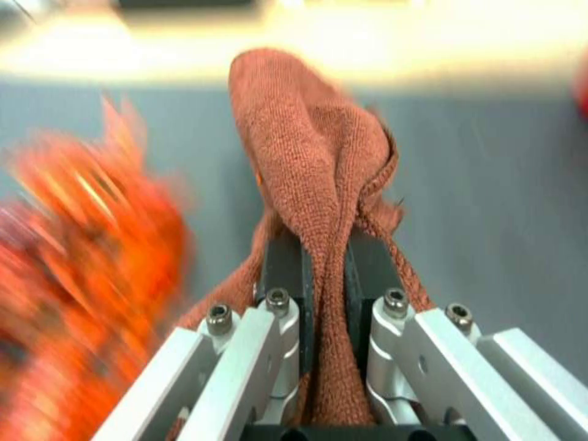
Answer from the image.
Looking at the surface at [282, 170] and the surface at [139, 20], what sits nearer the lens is the surface at [282, 170].
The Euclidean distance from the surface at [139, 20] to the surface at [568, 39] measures 0.60 m.
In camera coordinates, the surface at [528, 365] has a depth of 0.07 m.
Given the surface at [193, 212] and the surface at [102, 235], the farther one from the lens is the surface at [193, 212].
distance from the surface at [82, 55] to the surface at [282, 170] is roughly 0.46 m
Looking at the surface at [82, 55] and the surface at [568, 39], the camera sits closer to the surface at [568, 39].
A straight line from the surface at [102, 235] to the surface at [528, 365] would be 0.17 m long.
